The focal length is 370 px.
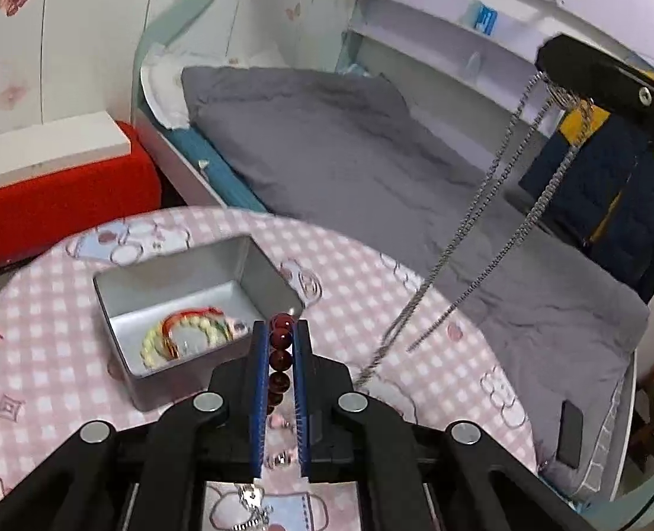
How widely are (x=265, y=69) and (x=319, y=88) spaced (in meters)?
0.23

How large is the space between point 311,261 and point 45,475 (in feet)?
1.24

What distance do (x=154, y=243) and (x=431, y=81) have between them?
1665mm

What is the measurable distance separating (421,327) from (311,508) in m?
0.23

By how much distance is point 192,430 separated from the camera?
68 millimetres

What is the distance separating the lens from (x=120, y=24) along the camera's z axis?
3.042 feet

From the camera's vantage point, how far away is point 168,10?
1.00 metres

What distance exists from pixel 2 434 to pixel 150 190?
1119mm

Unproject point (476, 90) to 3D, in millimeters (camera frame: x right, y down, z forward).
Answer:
(661, -726, 1347)

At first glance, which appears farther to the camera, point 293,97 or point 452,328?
point 293,97

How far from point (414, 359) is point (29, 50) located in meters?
1.36

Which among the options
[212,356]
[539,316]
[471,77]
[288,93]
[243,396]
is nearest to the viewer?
[243,396]

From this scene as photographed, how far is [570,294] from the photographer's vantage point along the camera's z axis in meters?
0.93

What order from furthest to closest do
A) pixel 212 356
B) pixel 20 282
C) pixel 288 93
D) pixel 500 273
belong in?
pixel 288 93
pixel 500 273
pixel 20 282
pixel 212 356

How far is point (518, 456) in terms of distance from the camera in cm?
30.7

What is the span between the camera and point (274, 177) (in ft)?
3.00

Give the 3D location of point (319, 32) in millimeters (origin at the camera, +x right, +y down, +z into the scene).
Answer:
(-6, -1159, 1574)

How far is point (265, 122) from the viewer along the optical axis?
3.538 ft

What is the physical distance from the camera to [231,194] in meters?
0.93

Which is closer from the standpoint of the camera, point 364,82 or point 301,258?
point 301,258

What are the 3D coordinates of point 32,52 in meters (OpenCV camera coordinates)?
(-0.947, -0.693, 0.754)

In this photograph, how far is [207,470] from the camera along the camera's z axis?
2.63 inches

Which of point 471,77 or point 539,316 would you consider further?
point 471,77
